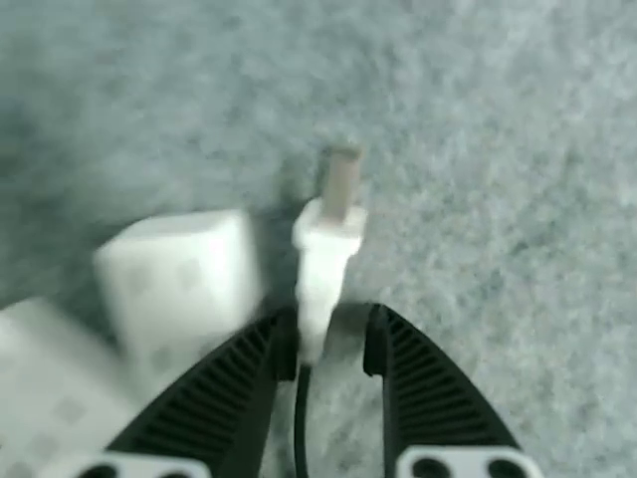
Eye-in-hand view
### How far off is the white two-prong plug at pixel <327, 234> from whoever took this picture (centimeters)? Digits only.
10.2

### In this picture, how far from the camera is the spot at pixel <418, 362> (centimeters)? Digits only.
10.0

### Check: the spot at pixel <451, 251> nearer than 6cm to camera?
Nope.

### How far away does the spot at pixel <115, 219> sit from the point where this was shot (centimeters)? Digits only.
12.0

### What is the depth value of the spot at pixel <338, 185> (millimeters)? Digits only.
109

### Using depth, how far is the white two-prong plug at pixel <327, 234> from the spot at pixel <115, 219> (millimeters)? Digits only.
59

